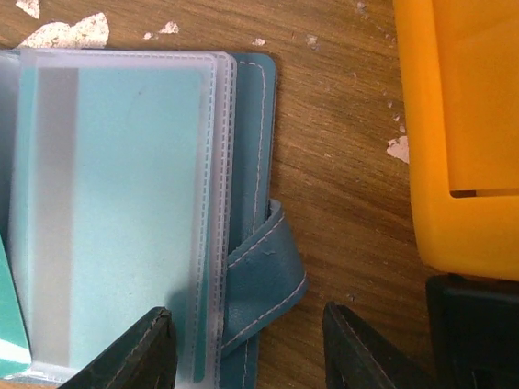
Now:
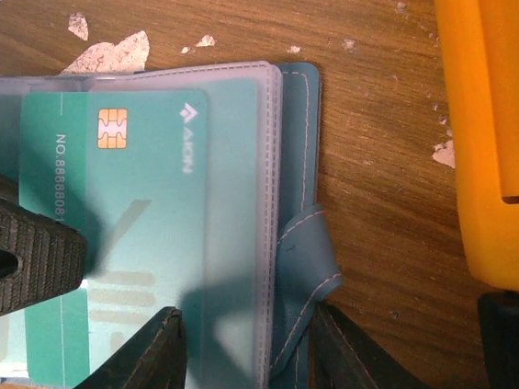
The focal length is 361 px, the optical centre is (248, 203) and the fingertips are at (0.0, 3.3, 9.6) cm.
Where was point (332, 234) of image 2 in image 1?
[295, 223]
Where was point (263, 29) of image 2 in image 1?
[228, 20]
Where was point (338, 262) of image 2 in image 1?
[300, 250]
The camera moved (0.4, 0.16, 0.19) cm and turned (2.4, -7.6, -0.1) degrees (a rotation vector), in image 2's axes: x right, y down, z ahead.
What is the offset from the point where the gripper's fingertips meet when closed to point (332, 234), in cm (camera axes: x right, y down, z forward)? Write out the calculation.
In image 1: (295, 223)
Lens distortion: small
Corrected for the turn = (295, 223) rotated by (-2.4, 7.6, 0.1) degrees = (345, 239)
Shift in x = 345 - 332 = 13 px
Pixels from centre = 345 - 248 = 97 px
Depth = (focal length * move right - pixels from centre * move ahead) / shift = (361 * 0.4 - 97 * 0.19) / 13 = (144.4 - 18.43) / 13 = 125.97 / 13 = 9.7 cm
Right of the camera = (x - centre x) * depth / focal length = (332 - 248) * 9.7 / 361 = 2.3 cm
Down from the camera = (y - centre y) * depth / focal length = (234 - 203) * 9.7 / 361 = 0.8 cm
From the fingertips = (right, down, depth) - fingertips = (2.3, 0.8, 9.7) - (0.0, 3.3, 9.6) = (2.3, -2.5, 0.1) cm
Would closing now pinch that exact spot? no
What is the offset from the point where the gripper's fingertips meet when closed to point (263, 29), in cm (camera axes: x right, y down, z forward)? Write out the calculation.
In image 1: (228, 20)
Lens distortion: small
Corrected for the turn = (228, 20) rotated by (-2.4, 7.6, 0.1) degrees = (276, 38)
Shift in x = 276 - 263 = 13 px
Pixels from centre = 276 - 248 = 28 px
Depth = (focal length * move right - pixels from centre * move ahead) / shift = (361 * 0.4 - 28 * 0.19) / 13 = (144.4 - 5.32) / 13 = 139.08 / 13 = 10.7 cm
Right of the camera = (x - centre x) * depth / focal length = (263 - 248) * 10.7 / 361 = 0.4 cm
Down from the camera = (y - centre y) * depth / focal length = (29 - 203) * 10.7 / 361 = -5.2 cm
From the fingertips = (right, down, depth) - fingertips = (0.4, -5.2, 10.7) - (0.0, 3.3, 9.6) = (0.4, -8.5, 1.1) cm
Would closing now pinch that exact spot? no
